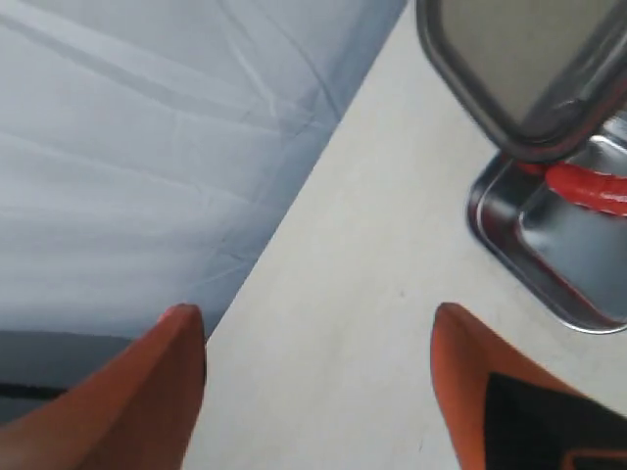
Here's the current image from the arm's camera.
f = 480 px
Can you tell if the grey backdrop at (146, 148) is closer to the camera than the spot at (600, 226)? Write 1 for yes and 0 for no.
Answer:
0
Camera distance of the spot at (365, 319)?
Answer:
512 mm
distance camera the spot at (178, 437)
Answer:
101 mm
Which object lies further away from the lens, the spot at (389, 405) or the spot at (481, 327)?
Answer:
The spot at (389, 405)
What's the distance between the grey backdrop at (146, 148) and the spot at (365, 319)?
Answer:
343 mm
Give me the depth of the spot at (22, 83).
Answer:
508 mm
